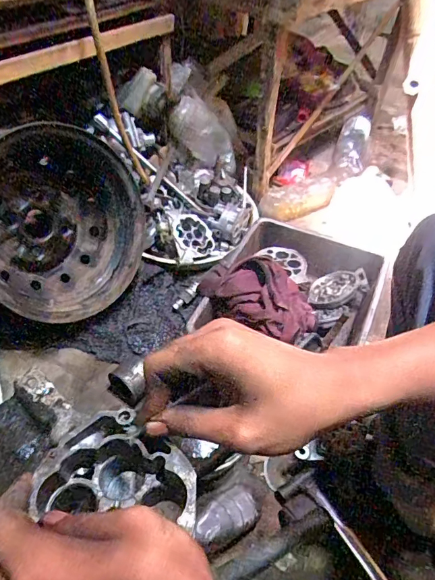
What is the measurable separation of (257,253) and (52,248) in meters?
0.432

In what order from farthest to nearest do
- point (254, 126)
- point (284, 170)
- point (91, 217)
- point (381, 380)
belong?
point (284, 170) → point (254, 126) → point (91, 217) → point (381, 380)

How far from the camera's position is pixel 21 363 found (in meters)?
0.792

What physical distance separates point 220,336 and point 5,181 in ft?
2.393

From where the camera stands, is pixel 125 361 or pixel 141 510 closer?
pixel 141 510

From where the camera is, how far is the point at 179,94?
3.316ft

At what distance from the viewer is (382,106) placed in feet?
4.778

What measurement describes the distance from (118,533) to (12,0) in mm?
803

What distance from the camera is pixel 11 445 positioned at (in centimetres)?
32.0

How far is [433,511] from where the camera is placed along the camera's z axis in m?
0.600

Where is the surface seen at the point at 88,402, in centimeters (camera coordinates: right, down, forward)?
(-24.5, 21.5, 76.5)

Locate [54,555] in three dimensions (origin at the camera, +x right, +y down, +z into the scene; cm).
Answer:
(-7.1, 11.5, 16.9)

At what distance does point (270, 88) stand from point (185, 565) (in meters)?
0.977

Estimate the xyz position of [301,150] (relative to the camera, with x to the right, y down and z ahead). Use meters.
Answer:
(0.241, -0.400, 1.248)

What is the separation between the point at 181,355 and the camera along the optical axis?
9.26 inches

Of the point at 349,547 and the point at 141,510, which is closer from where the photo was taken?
the point at 141,510

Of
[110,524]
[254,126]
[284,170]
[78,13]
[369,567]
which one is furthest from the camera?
[284,170]

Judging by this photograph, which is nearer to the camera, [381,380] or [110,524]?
[110,524]

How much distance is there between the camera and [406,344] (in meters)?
0.281

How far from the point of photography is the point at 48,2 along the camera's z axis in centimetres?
70.9

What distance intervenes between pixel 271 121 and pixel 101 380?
28.29 inches

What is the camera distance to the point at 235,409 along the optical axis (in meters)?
0.238

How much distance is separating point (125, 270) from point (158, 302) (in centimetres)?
10.2
